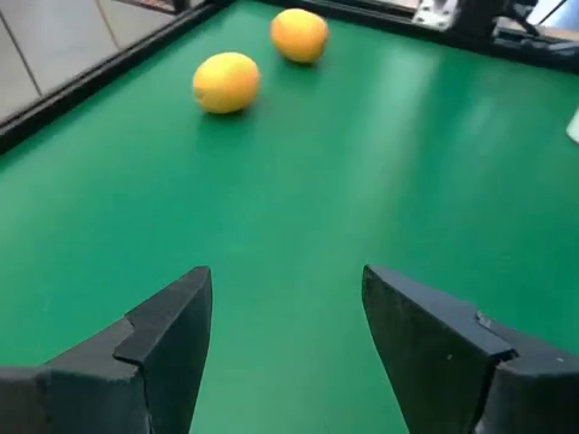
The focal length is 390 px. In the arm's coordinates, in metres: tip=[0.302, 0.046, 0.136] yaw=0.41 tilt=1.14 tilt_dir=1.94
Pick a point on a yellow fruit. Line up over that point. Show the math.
Yellow fruit: at (226, 78)
Spot straight below the gripper: below the picture
Gap right in the picture: about -0.028 m
Gap up in the picture: about 0.302 m
Picture right, in the arm's axes = (cos(yaw), sin(yaw)) = (cos(0.41), sin(0.41)) = (0.917, 0.399)
Picture up, in the arm's axes = (-sin(yaw), cos(yaw)) = (-0.399, 0.917)
Move = gap right * picture right + gap up * picture up = -0.028 * (0.917, 0.399) + 0.302 * (-0.399, 0.917) = (-0.146, 0.266) m
New position = tip + move = (0.302, 0.046) + (-0.146, 0.266) = (0.156, 0.312) m
Length of the move = sqrt((-0.146)^2 + 0.266^2) = 0.303 m
Lined up before the move (within 0.02 m)? 0.303 >= 0.02, so no
